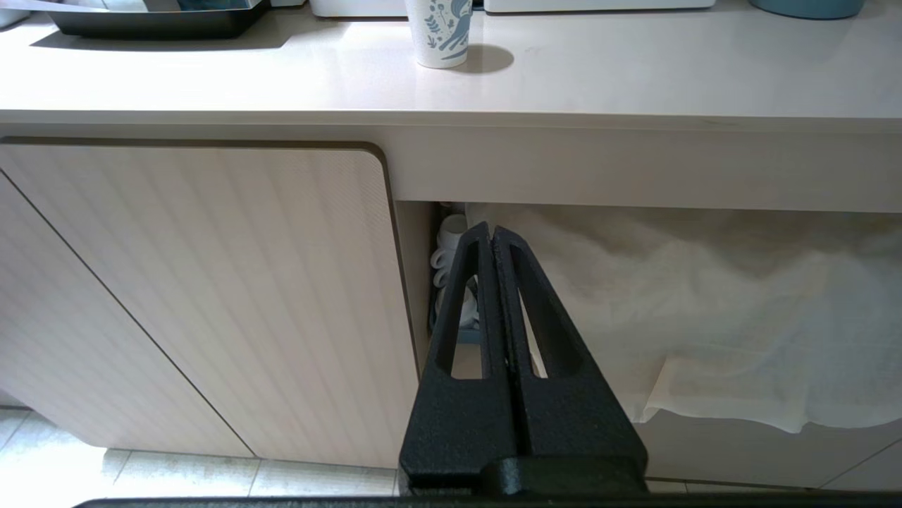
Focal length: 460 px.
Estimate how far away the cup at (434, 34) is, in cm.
44.4
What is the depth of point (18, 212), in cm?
52.8
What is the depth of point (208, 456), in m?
1.09
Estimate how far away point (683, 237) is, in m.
0.68
